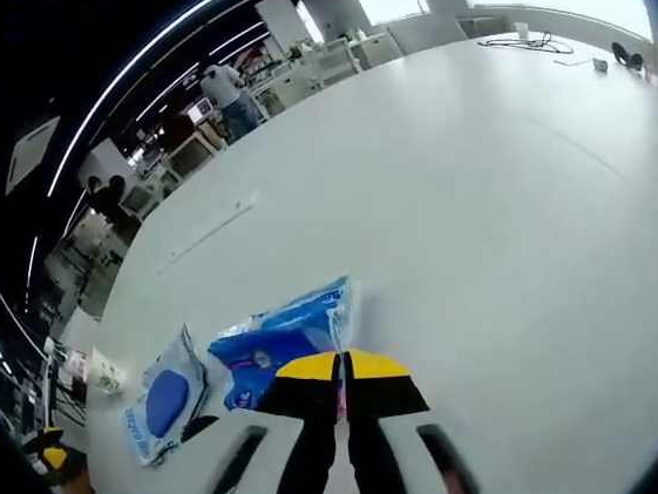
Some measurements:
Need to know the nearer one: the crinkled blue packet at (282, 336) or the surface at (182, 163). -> The crinkled blue packet at (282, 336)
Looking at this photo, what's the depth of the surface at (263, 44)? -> 417.7 centimetres
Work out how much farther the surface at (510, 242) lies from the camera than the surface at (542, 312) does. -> 4.6 centimetres
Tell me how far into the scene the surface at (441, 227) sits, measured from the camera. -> 21.8 centimetres
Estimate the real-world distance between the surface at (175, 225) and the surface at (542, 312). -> 76.1 centimetres
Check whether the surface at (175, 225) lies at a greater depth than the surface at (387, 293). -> Yes
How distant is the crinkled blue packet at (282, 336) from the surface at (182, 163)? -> 218.2 centimetres
